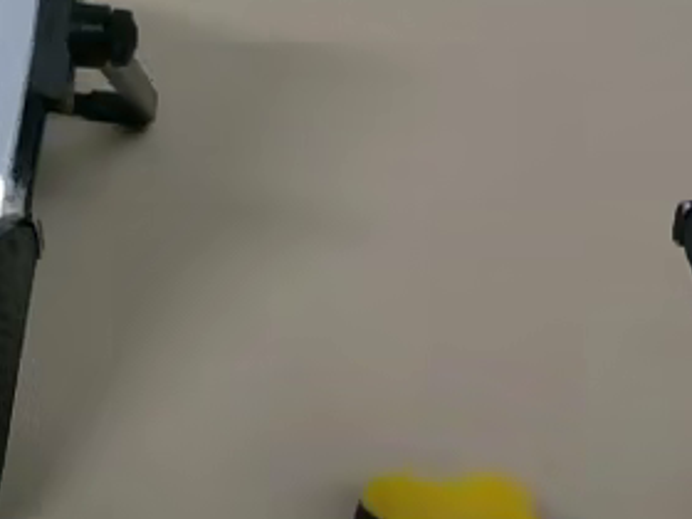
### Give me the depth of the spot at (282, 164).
11.0 inches.

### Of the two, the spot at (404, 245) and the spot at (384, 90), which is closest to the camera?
The spot at (404, 245).

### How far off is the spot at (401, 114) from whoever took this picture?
12.0 inches.

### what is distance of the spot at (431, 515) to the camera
7.9 inches.

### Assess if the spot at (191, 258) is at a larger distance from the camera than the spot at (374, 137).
No.

